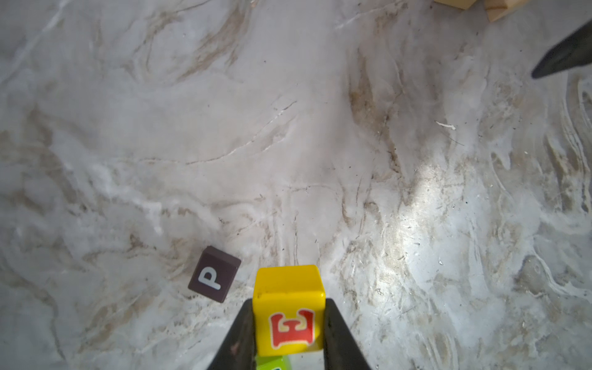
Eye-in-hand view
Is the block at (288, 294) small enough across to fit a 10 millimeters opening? No
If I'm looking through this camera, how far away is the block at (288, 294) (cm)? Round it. 8
